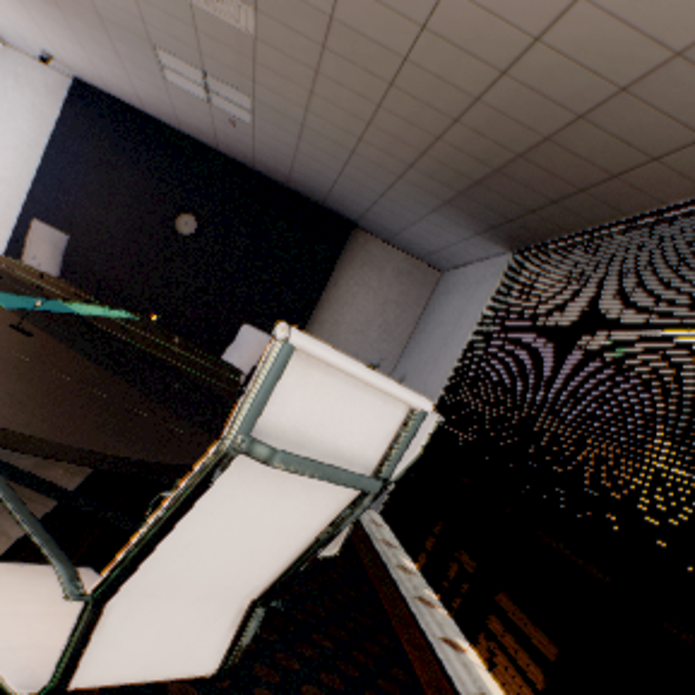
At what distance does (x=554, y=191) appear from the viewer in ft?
19.9

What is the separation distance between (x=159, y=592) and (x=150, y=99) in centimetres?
911

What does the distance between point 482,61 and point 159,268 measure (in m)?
6.71

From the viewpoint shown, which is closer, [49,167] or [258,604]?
[258,604]

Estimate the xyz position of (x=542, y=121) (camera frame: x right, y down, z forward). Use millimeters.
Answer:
(1124, -1266, 5043)

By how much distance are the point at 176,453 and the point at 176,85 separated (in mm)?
6934

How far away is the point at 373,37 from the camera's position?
505 cm

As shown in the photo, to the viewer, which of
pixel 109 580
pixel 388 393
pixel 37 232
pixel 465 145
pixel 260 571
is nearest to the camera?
pixel 109 580

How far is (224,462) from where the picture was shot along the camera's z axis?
3.60 feet

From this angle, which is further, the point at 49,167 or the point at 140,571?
the point at 49,167

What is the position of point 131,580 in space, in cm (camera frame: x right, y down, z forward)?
(-36, 39, 119)

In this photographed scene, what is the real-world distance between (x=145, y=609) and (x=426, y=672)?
2.82 metres

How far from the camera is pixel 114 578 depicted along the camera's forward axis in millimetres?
1125

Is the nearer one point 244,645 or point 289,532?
point 289,532

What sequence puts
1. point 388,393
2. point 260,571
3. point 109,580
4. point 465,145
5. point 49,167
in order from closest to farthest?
point 109,580, point 388,393, point 260,571, point 465,145, point 49,167

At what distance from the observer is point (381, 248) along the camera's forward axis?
11.1 metres

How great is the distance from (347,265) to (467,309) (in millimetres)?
2626

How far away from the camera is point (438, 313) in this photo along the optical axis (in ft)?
33.3

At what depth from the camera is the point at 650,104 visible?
14.0ft

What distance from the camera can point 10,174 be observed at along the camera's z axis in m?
10.5

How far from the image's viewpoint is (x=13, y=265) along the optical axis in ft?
21.6

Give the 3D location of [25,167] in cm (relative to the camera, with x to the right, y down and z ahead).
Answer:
(-429, -227, 1048)

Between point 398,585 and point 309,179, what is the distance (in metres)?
5.65
